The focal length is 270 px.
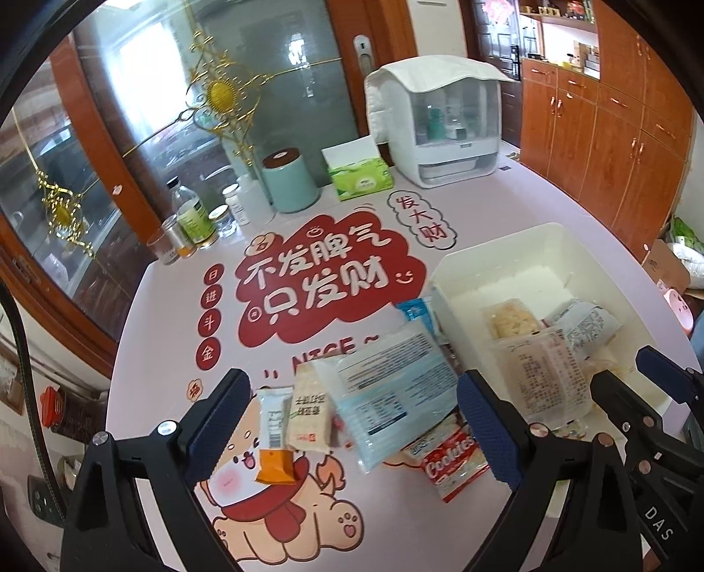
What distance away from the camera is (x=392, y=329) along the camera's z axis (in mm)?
368

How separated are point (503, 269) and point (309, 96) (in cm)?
57.3

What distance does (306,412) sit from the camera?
29.6 centimetres

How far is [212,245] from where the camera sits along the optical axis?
614 millimetres

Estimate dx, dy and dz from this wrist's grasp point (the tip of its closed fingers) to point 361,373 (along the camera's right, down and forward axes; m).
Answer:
(0.012, 0.042, 0.139)

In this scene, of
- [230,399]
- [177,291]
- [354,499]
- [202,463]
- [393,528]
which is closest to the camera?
[202,463]

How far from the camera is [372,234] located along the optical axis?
0.502 m

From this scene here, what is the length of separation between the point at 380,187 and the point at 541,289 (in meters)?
0.408

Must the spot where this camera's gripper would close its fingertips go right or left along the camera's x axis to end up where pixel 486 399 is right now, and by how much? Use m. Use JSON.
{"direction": "right", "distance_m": 0.050}

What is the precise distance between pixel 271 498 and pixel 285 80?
0.782 m

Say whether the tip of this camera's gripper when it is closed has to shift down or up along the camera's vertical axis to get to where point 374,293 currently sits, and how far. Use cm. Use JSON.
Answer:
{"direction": "up", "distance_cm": 4.2}

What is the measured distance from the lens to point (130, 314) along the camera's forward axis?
530 mm

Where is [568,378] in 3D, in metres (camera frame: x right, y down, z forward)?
(0.221, 0.080, 0.199)

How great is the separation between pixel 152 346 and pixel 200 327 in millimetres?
137

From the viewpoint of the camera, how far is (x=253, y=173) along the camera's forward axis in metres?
0.592

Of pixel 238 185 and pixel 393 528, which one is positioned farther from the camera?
pixel 238 185

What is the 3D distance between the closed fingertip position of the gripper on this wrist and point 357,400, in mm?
140

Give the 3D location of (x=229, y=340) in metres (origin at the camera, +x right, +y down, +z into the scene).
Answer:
(-0.199, 0.069, 0.413)

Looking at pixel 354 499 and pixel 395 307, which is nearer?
pixel 354 499

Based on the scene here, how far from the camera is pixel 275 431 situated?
28.8 centimetres

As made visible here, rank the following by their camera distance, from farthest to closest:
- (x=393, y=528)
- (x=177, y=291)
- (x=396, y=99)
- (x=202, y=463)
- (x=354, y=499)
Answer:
(x=177, y=291) > (x=396, y=99) > (x=354, y=499) > (x=393, y=528) > (x=202, y=463)

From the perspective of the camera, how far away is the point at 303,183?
22.45 inches

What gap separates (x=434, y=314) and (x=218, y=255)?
0.494 m

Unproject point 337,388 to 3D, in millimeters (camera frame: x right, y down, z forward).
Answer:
(-13, 91, 262)

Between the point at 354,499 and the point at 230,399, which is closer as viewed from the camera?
the point at 230,399

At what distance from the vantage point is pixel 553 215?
44.2 cm

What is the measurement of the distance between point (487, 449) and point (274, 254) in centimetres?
51.7
